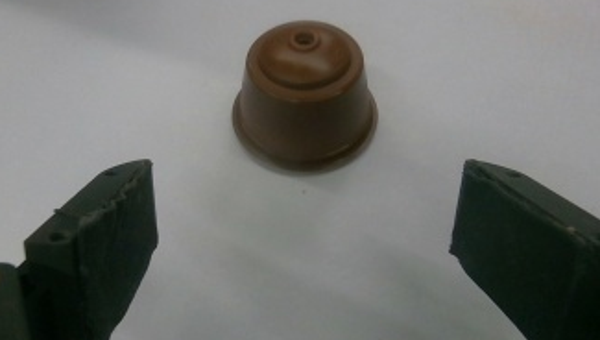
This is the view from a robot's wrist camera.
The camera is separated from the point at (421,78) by 162 millimetres.
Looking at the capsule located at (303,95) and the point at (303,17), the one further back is the point at (303,17).
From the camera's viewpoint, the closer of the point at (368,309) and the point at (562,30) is the point at (368,309).
